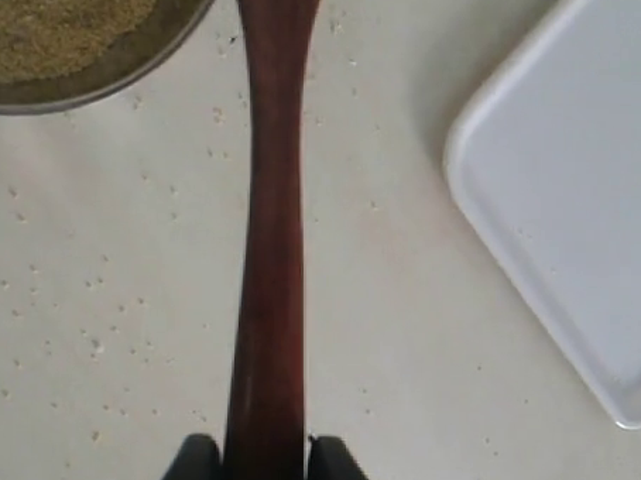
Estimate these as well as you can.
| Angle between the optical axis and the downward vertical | 32 degrees |
